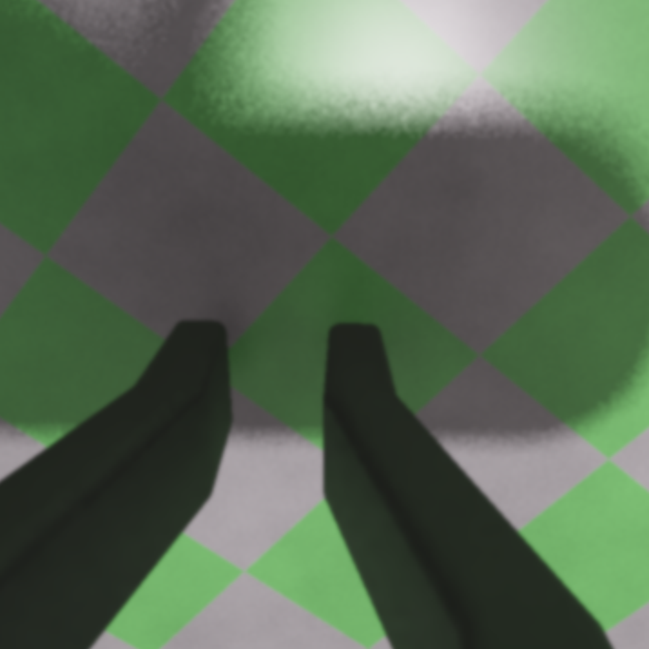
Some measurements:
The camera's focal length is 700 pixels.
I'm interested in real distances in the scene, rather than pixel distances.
measured distance the spot at (220,102) to the spot at (285,363): 51 millimeters.
the spot at (129,111) depth: 116 millimeters.
deeper object, the spot at (220,102) vs the spot at (310,537): The spot at (310,537).
